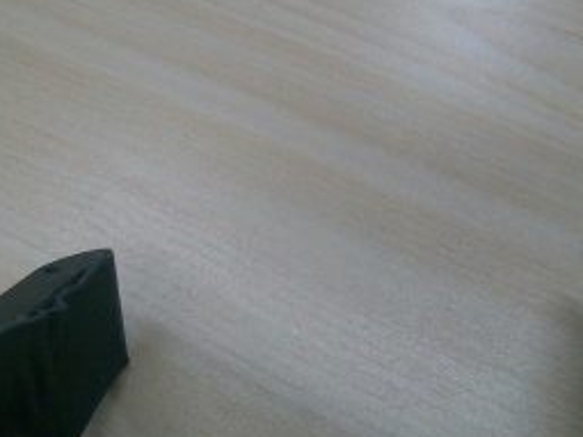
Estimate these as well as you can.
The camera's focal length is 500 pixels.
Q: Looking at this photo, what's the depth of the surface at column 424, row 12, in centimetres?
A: 14 centimetres
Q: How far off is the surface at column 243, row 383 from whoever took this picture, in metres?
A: 0.10 metres
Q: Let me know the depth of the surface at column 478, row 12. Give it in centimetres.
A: 14 centimetres
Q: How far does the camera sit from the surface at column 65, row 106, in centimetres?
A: 13 centimetres
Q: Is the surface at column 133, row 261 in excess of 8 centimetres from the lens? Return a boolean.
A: True
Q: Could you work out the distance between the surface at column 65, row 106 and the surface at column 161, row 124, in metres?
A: 0.03 metres
